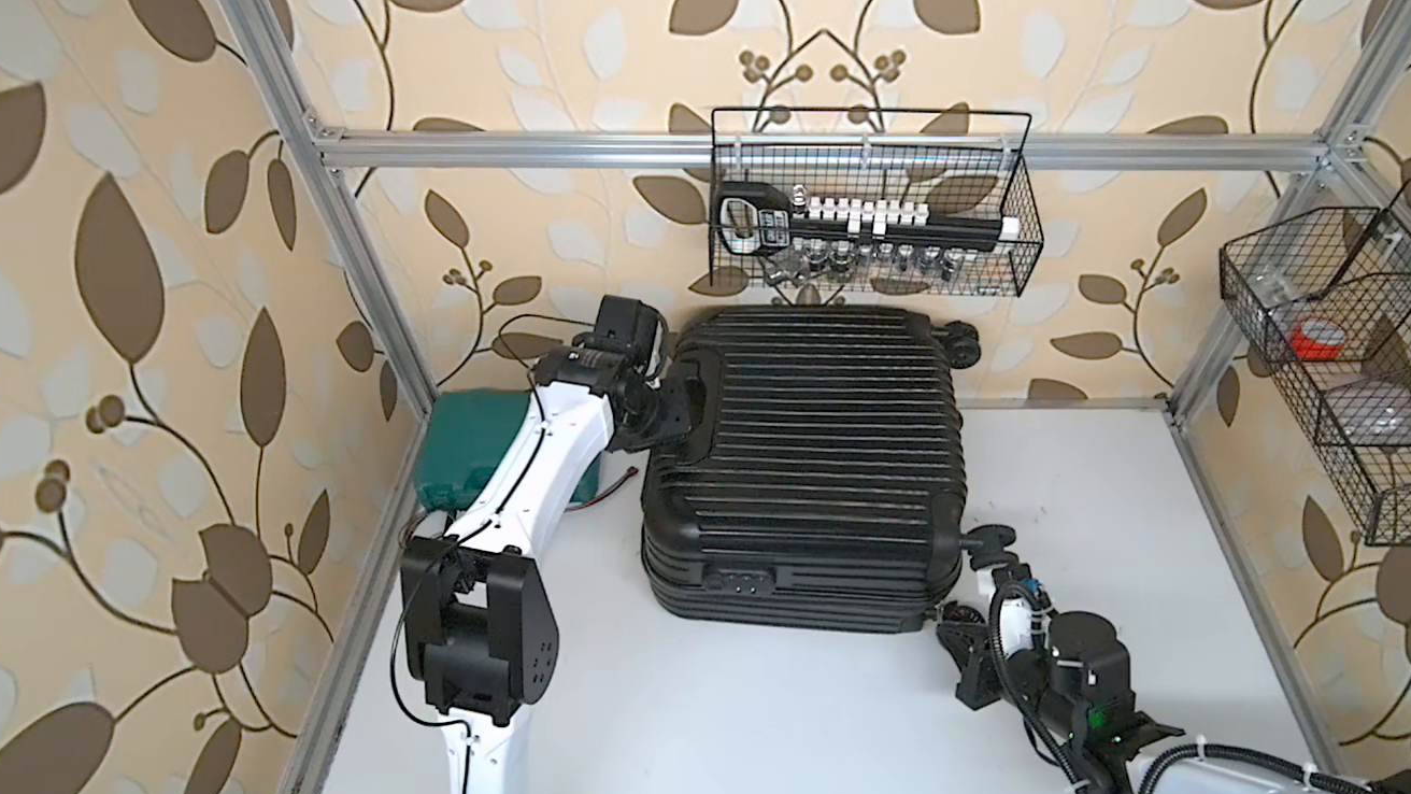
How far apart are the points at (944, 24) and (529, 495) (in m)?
0.678
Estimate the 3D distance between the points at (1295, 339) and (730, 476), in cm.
61.6
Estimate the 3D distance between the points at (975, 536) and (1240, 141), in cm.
57.6
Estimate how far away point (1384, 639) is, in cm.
87.5
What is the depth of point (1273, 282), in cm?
88.7
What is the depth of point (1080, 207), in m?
1.026
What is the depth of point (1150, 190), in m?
0.997
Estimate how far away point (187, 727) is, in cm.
77.6
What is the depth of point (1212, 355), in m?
1.178
